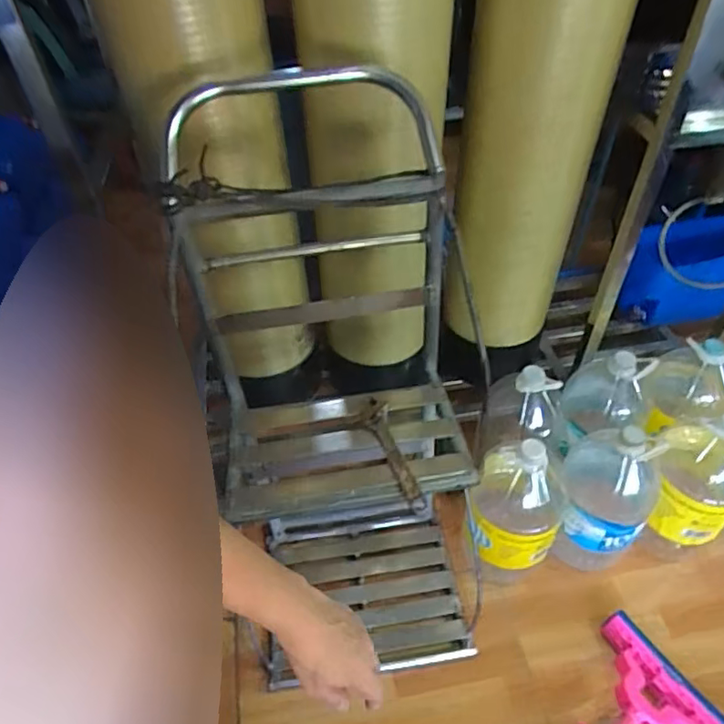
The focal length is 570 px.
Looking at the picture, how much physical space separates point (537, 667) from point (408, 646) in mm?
279

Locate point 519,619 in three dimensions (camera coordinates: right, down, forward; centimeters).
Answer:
(36.1, 59.1, 129.9)

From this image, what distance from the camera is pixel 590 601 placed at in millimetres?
1325

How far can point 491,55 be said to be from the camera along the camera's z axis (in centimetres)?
101.8

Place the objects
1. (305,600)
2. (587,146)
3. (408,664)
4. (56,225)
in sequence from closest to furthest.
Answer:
(305,600) < (587,146) < (408,664) < (56,225)

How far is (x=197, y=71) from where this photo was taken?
0.808 metres

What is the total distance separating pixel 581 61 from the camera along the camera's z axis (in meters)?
0.937

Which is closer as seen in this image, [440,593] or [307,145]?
[307,145]

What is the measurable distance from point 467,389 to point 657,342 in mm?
641

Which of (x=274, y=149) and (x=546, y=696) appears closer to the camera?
(x=274, y=149)

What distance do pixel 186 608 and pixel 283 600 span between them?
3.318 ft

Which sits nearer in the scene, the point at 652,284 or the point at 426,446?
the point at 426,446

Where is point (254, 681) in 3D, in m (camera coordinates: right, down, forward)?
(-0.236, 0.704, 1.247)

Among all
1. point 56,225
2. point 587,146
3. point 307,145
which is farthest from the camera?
point 56,225

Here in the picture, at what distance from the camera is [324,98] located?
0.841 meters

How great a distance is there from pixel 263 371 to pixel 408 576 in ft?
1.986

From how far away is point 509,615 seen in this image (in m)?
1.308

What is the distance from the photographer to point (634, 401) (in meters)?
1.266

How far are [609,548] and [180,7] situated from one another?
1.277 metres

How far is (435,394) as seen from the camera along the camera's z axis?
1000 millimetres

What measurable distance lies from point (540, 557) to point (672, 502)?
0.306 m

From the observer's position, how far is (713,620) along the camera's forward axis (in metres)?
1.286

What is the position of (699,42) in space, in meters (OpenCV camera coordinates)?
(0.558, -0.528, 0.935)
